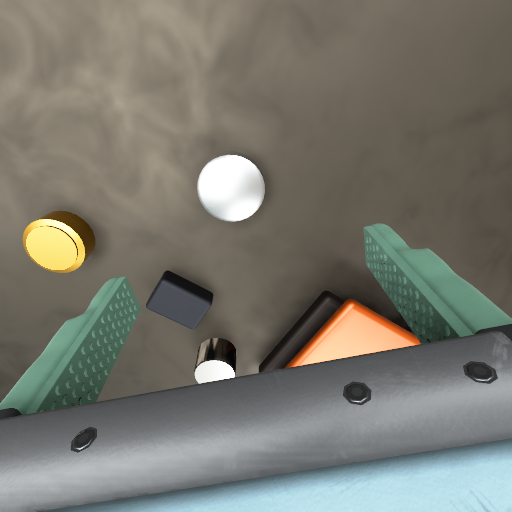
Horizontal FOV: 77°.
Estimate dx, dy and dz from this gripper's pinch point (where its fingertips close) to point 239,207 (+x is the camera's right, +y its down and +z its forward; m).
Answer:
(-0.009, -0.047, 0.120)

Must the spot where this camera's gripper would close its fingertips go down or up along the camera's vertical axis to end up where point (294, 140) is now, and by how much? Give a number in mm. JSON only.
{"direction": "up", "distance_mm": 103}

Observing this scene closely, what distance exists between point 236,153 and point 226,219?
0.180 ft

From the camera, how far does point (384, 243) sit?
0.414 ft

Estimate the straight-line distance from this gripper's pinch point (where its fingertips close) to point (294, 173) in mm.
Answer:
155

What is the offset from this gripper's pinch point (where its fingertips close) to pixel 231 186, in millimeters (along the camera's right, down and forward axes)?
(-15, -63, 111)

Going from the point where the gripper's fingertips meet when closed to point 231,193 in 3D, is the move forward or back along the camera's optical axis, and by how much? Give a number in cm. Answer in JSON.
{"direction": "forward", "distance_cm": 11.4}

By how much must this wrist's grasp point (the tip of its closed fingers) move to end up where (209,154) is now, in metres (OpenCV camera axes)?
(-0.035, -0.092, 0.119)

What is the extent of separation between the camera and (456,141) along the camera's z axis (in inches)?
10.70

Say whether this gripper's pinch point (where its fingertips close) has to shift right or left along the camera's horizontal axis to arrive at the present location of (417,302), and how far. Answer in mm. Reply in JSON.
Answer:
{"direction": "right", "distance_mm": 55}

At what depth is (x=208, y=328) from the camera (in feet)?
1.159

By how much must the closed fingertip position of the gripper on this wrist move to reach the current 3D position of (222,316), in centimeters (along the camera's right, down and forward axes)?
(-3.1, 5.8, 19.4)

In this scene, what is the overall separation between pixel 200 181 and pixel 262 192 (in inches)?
2.02

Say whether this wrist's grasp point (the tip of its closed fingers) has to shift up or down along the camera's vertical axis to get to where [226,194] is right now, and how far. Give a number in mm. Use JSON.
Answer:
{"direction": "up", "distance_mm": 57}

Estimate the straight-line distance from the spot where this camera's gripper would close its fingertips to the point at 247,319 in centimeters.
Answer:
20.6

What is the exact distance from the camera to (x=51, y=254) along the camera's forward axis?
28.1cm

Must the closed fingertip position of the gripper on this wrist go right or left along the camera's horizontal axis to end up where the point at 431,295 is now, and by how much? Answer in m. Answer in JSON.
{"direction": "right", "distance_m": 0.056}

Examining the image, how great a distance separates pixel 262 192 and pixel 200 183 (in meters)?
0.051

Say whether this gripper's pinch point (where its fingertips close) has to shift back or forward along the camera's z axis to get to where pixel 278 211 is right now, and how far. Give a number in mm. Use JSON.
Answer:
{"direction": "forward", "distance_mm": 143}

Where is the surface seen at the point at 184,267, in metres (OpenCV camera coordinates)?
(-0.071, 0.011, 0.319)
